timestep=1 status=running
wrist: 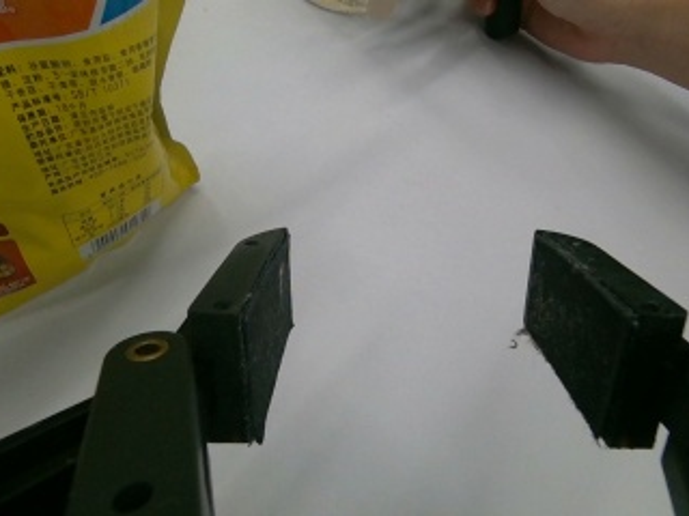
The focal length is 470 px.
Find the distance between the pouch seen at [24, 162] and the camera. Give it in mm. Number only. 124
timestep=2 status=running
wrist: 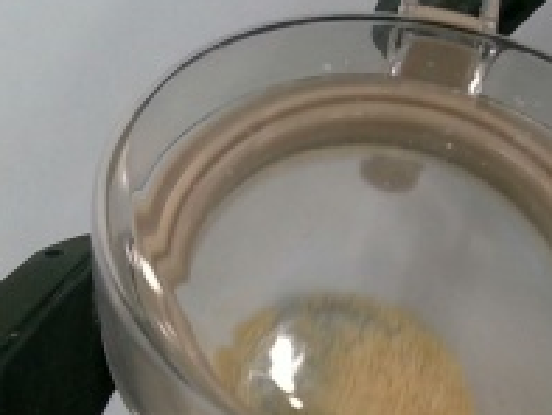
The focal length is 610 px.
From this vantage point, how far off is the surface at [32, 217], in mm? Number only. 200
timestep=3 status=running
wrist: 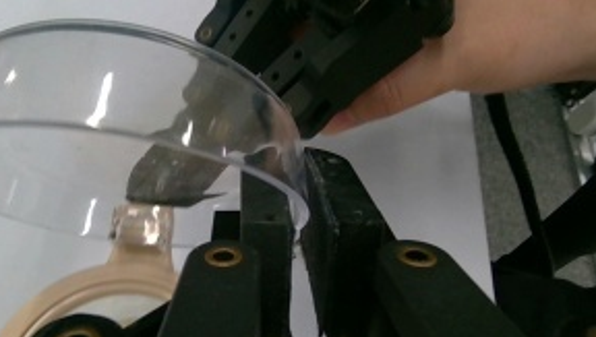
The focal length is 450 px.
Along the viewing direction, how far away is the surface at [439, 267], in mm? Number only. 73
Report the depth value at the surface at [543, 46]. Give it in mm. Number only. 177
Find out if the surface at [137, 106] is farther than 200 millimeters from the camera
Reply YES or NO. NO
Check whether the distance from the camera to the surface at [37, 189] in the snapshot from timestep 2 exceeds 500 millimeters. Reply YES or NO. NO
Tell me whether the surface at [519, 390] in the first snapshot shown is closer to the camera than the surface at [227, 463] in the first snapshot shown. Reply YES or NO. NO
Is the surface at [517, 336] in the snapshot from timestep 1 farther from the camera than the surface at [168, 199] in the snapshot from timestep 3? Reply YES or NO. YES
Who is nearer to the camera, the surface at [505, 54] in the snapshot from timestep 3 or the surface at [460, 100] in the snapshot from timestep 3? surface at [505, 54] in the snapshot from timestep 3
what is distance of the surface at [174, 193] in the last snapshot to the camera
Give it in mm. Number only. 158
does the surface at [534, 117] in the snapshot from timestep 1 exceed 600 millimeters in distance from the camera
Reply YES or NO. NO
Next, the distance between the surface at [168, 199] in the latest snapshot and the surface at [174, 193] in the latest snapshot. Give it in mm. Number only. 3
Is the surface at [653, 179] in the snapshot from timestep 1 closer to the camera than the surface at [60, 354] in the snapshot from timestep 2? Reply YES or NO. NO
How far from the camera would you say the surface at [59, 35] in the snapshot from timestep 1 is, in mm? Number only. 108
